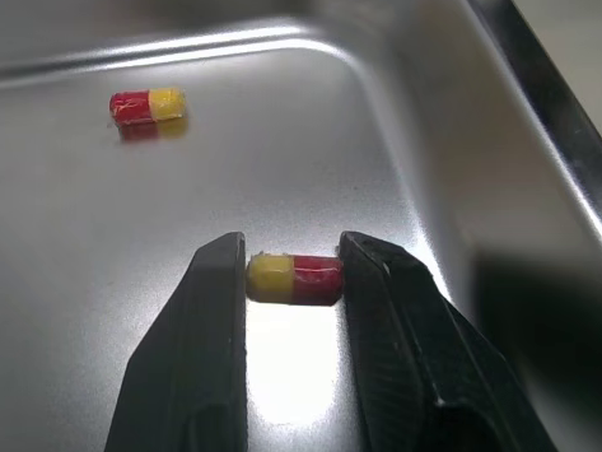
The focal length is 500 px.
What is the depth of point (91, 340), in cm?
10.0
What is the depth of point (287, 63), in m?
0.134
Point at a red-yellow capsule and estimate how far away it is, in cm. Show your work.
Pixel: (297, 278)
Opposite edges: (293, 305), (295, 255)
Size in the image = √((295 − 293)² + (305 − 255)²) = 50 px
Physical size ≈ 1.0 cm
Depth = focal length × physical size / size in the image = 500 × 1.0 / 50 = 10.0 cm
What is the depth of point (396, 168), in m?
0.116
